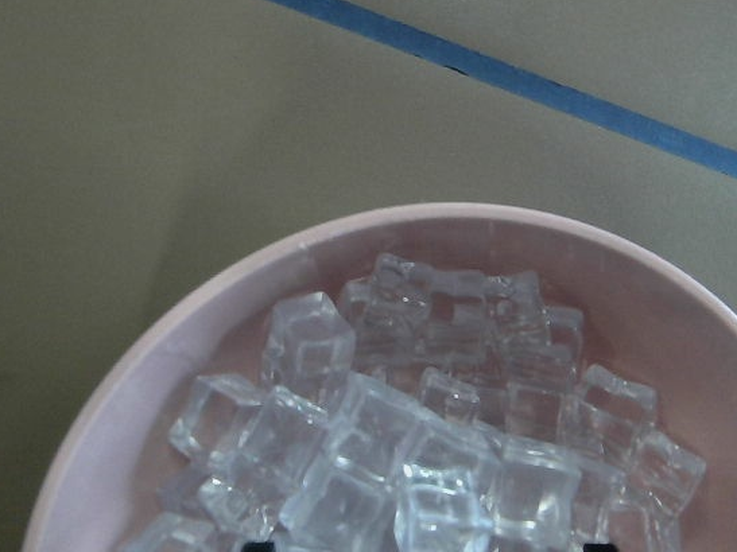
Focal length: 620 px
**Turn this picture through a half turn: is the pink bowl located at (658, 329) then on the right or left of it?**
left

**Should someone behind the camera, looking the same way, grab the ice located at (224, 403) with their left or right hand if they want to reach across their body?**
right

